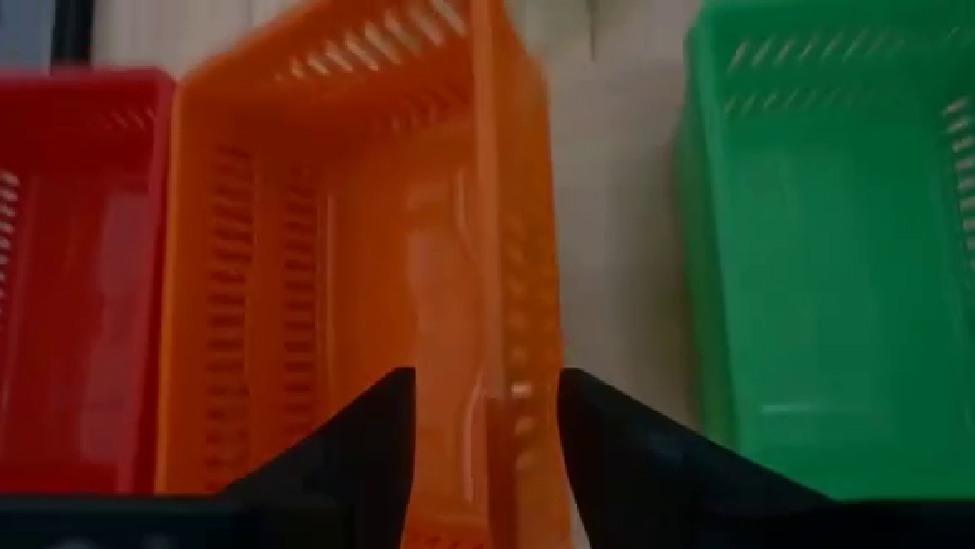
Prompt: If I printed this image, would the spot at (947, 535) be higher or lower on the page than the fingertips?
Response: lower

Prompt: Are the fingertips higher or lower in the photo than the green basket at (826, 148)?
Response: lower

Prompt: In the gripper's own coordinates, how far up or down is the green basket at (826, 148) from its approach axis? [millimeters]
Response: up 42 mm

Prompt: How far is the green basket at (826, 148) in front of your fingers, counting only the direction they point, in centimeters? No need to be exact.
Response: 12 cm

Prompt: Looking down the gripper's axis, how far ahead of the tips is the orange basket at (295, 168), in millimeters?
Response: 117 mm

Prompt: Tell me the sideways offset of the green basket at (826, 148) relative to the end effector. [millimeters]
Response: right 134 mm

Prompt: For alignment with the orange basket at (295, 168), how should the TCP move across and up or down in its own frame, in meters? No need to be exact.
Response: left 0.07 m, then up 0.03 m

